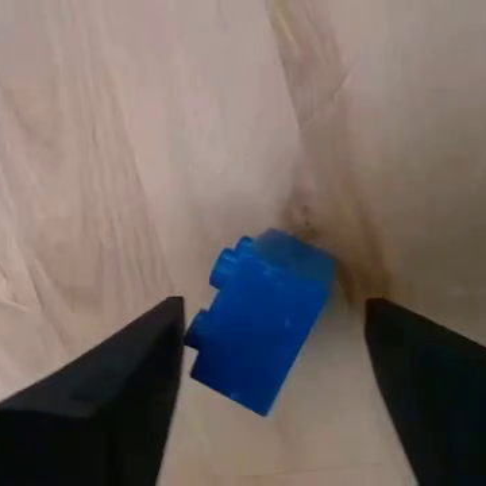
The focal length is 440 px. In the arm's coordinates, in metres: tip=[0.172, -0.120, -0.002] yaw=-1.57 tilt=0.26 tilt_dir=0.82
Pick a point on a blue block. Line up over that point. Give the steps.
Blue block: at (269, 342)
Going straight down, the gripper lands at: (274, 323)
Gap right in the image ~ 0.001 m
Gap up in the image ~ 0.001 m
Image right, in the arm's axes = (cos(yaw), sin(yaw)) = (cos(-1.57), sin(-1.57)) = (0.001, -1.000)
Image up, in the arm's axes = (-sin(yaw), cos(yaw)) = (1.000, 0.001)
Move = gap right * image right + gap up * image up = 0.001 * (0.001, -1.000) + 0.001 * (1.000, 0.001) = (0.001, -0.001) m
Goal = tip + move = (0.172, -0.120) + (0.001, -0.001) = (0.173, -0.121) m
Distance to move = sqrt(0.001**2 + (-0.001)**2) = 0.001 m
Lined up before moving (within 0.02 m)? 0.001 < 0.02, so yes
